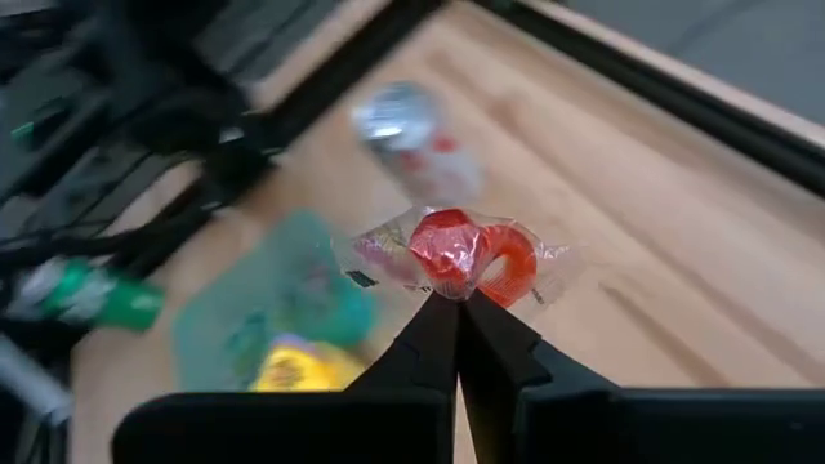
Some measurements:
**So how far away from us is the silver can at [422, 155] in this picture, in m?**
0.316

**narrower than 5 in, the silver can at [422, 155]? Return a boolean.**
true

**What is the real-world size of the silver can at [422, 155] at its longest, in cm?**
11.9

